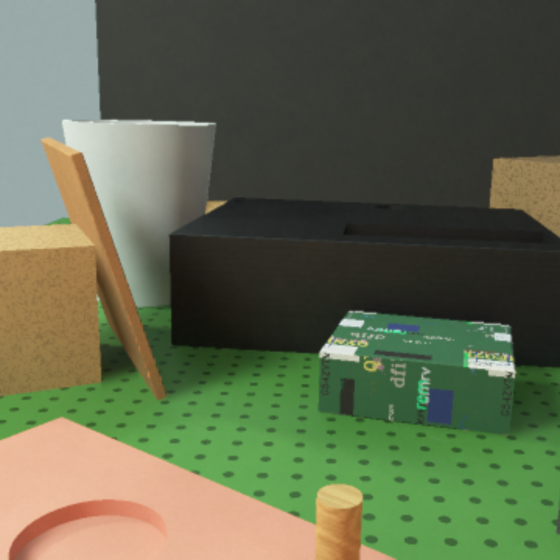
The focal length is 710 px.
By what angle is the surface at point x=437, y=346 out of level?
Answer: About 0 degrees
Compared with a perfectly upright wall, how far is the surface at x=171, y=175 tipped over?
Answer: About 7 degrees
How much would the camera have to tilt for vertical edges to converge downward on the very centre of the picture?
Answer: About 76 degrees
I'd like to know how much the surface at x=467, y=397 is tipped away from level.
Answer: About 90 degrees
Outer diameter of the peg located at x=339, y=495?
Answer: About 0.4 in
